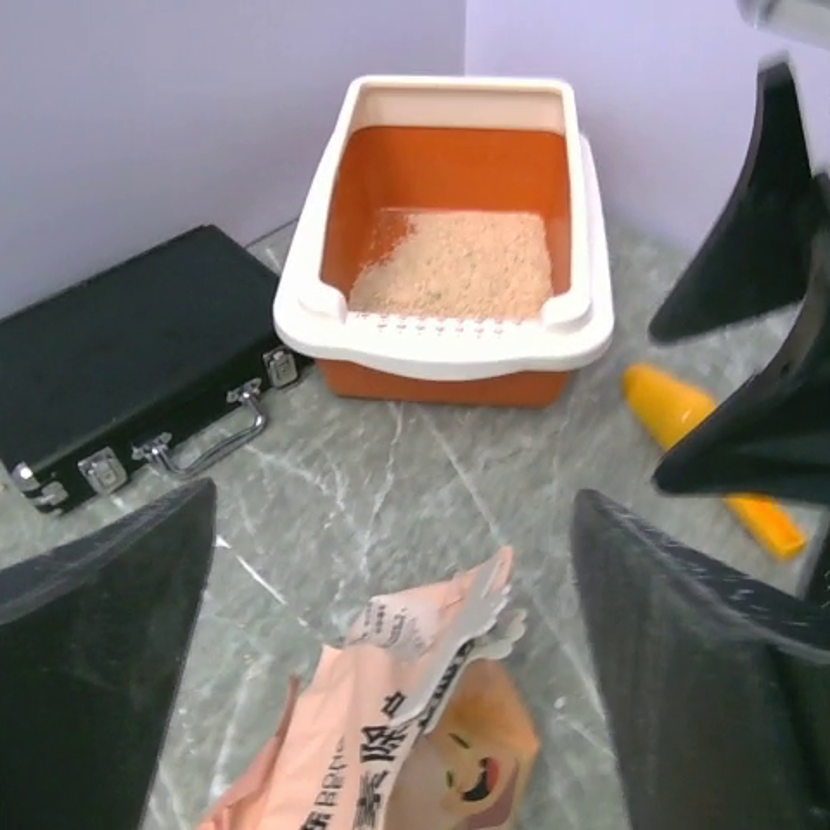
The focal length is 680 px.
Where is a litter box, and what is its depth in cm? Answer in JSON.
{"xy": [424, 147], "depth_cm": 78.6}
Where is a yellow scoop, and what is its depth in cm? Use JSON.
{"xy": [666, 405], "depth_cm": 60.1}
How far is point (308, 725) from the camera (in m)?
0.356
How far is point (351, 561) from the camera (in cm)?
54.4
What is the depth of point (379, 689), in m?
0.338
